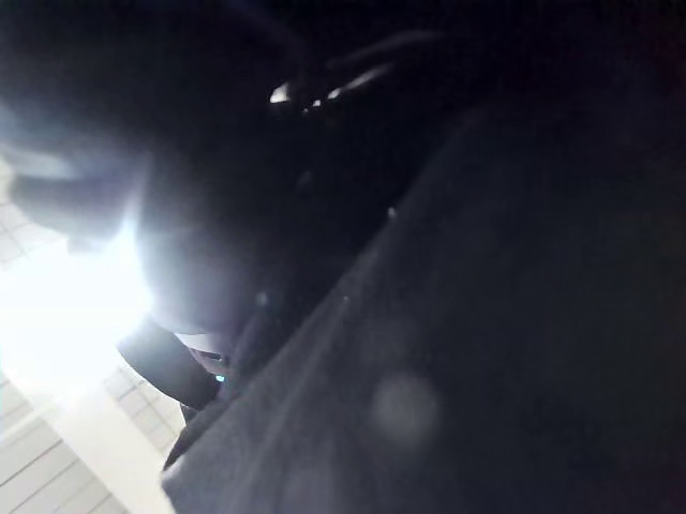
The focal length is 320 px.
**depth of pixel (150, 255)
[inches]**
I'd estimate 2.5 in.

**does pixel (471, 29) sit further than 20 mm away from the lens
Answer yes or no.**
Yes.

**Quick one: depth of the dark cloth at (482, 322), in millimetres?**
That's 38 mm.

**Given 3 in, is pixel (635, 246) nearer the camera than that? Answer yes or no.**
Yes.

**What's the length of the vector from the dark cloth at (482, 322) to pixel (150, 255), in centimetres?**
About 6.0 cm apart.

